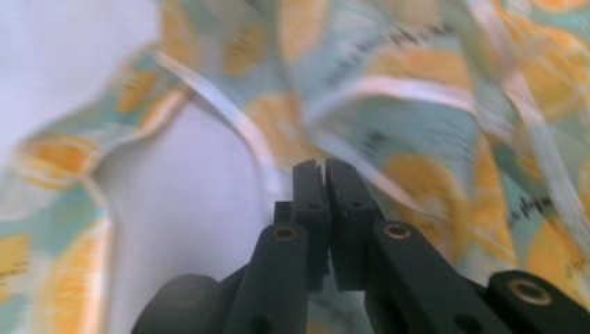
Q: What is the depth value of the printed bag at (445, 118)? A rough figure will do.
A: 9 cm
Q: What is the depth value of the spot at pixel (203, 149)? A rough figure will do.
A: 15 cm
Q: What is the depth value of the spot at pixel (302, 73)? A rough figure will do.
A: 11 cm
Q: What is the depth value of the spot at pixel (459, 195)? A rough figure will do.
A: 9 cm
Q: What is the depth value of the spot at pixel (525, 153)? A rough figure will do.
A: 10 cm
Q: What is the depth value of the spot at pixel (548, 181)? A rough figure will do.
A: 9 cm
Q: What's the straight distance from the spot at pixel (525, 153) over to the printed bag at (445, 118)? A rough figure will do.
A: 3 cm
